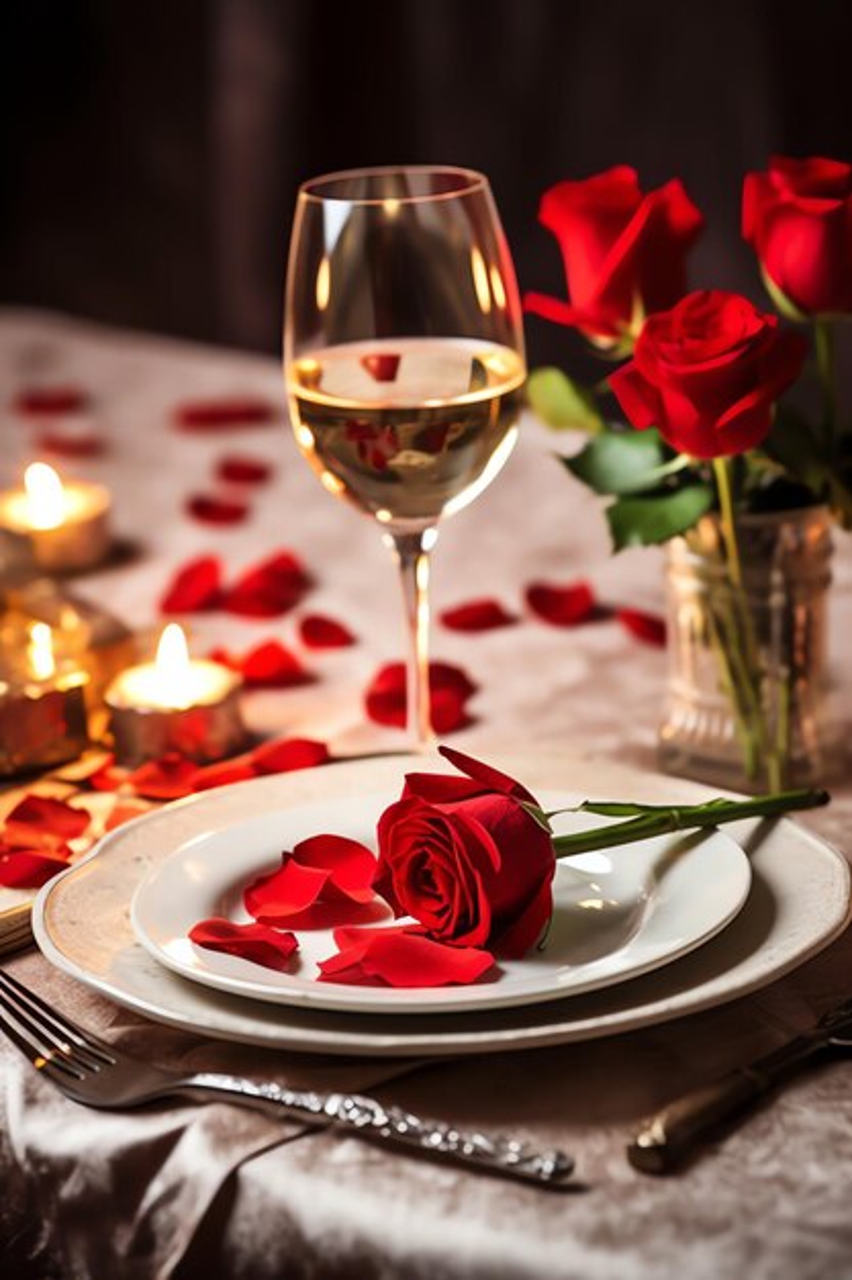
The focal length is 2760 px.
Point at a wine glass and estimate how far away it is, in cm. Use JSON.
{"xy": [403, 358], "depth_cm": 102.8}
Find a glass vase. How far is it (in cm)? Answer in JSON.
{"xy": [748, 653], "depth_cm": 108.0}
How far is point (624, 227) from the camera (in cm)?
103.7
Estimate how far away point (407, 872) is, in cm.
87.7
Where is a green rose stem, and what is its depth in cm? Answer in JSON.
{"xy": [675, 818], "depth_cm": 92.8}
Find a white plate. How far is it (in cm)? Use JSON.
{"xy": [575, 951], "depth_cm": 88.3}
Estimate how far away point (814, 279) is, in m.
1.01
